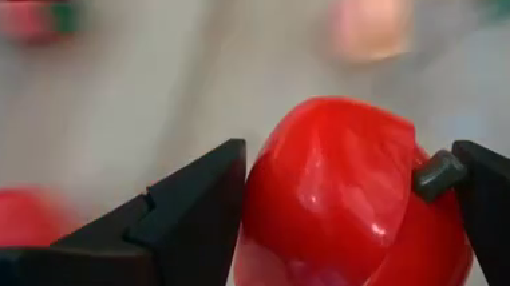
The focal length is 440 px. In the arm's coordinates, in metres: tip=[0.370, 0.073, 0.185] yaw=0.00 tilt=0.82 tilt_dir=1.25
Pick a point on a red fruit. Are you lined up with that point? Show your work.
Red fruit: pixel (346, 213)
Spot straight below the gripper: (350, 158)
Error right in the picture ≈ -0.010 m
Error up in the picture ≈ -0.016 m
Picture right, in the arm's axes = (cos(yaw), sin(yaw)) = (cos(0.00), sin(0.00)) = (1.000, 0.000)
Picture up, in the arm's axes = (-sin(yaw), cos(yaw)) = (0.000, 1.000)
Move = error right · picture right + error up · picture up = -0.010 · (1.000, 0.000) + (-0.016) · (0.000, 1.000) = (-0.010, -0.016) m
Goal = tip + move = (0.370, 0.073) + (-0.010, -0.016) = (0.360, 0.057) m
Length of the move = √((-0.010)² + (-0.016)²) = 0.019 m
Lined up (within 0.02 m)? 0.019 < 0.02, so yes
